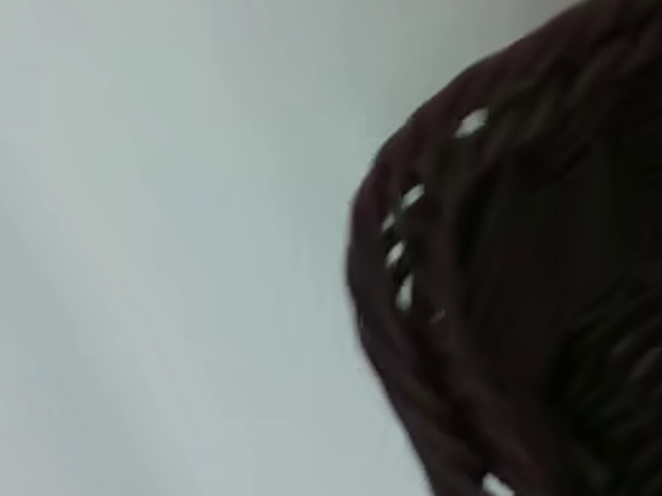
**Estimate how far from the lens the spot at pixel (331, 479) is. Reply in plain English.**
Roughly 12.7 inches.

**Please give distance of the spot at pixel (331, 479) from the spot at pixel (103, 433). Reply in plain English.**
Best guess: 1.9 inches.

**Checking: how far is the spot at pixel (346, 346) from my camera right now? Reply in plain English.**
Somewhere near 13.0 inches.

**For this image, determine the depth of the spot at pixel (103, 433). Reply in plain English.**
Around 13.0 inches.

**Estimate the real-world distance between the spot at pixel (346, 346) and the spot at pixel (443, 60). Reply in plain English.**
About 2.7 inches, straight-line.

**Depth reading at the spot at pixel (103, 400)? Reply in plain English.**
Approximately 13.0 inches.

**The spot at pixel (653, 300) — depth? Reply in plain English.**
It's about 12.6 inches away.

